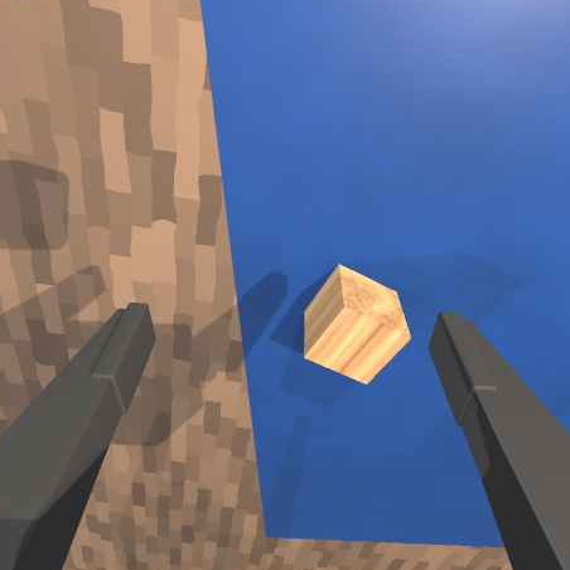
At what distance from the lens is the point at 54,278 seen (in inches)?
8.06

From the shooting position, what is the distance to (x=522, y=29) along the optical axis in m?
0.133

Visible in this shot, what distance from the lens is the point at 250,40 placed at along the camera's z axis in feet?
0.456

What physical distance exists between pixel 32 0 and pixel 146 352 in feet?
0.440

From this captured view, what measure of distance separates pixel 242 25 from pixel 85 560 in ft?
1.563

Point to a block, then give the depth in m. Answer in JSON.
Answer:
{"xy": [353, 325], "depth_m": 0.169}

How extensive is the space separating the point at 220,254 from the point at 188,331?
5.4 cm

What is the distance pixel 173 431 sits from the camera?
274mm

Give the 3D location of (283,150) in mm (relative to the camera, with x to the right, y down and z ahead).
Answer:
(-1, -55, 161)

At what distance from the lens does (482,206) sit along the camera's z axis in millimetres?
171

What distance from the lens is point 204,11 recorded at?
0.135 metres

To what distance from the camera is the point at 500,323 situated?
207 mm

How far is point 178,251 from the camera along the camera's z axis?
0.192 m

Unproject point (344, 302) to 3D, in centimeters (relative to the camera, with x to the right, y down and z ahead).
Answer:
(2.5, 0.7, 16.7)

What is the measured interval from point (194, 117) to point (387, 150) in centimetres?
7.9
